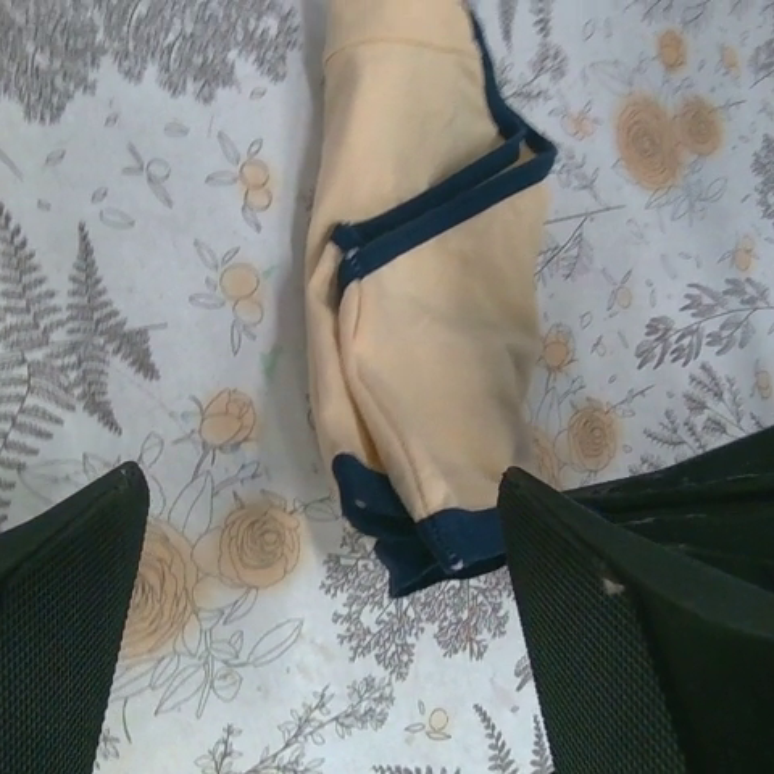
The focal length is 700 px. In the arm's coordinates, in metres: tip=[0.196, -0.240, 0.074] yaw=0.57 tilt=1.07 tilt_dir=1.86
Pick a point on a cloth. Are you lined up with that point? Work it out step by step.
Cloth: pixel (429, 200)
Going straight down, the gripper lands at: (225, 483)
Error right in the picture ≈ 0.059 m
Error up in the picture ≈ 0.092 m
Picture right, in the arm's axes = (cos(yaw), sin(yaw)) = (cos(0.57), sin(0.57)) = (0.842, 0.540)
Picture up, in the arm's axes = (-sin(yaw), cos(yaw)) = (-0.540, 0.842)
Move = error right × picture right + error up × picture up = 0.059 × (0.842, 0.540) + 0.092 × (-0.540, 0.842) = (0.000, 0.109) m
Goal = tip + move = (0.196, -0.240) + (0.000, 0.109) = (0.196, -0.131) m
Distance to move = √(0.000² + 0.109²) = 0.109 m
Lined up (within 0.02 m)? 0.109 ≥ 0.02, so no
